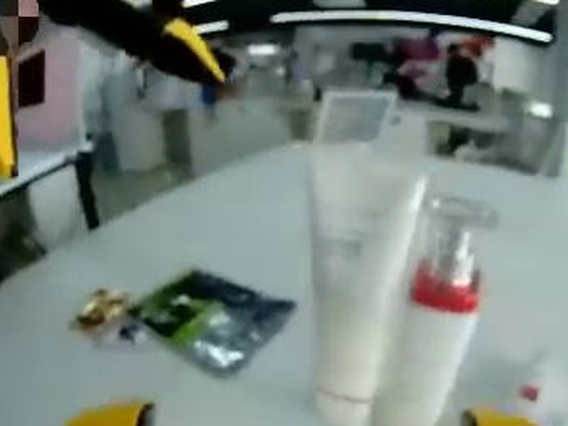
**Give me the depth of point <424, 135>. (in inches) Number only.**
86.0

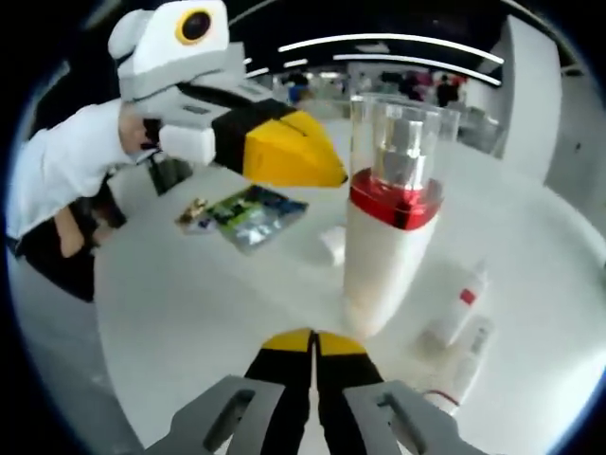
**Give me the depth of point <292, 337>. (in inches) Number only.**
3.8

